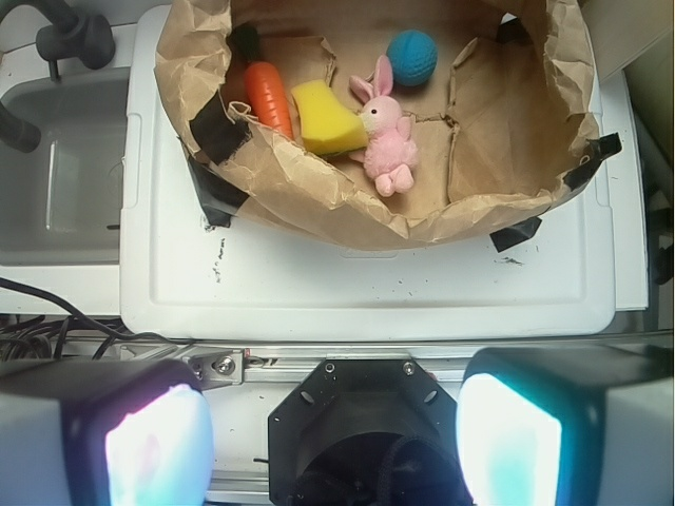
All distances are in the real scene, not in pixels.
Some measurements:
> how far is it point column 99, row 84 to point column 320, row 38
About 0.21 m
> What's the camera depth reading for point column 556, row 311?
About 0.27 m
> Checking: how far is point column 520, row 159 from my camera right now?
About 0.27 m
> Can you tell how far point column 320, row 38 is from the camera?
About 0.28 m
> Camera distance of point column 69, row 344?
About 0.28 m
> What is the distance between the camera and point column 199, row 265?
About 0.28 m
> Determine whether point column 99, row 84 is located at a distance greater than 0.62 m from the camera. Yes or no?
No
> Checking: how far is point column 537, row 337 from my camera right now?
About 0.27 m
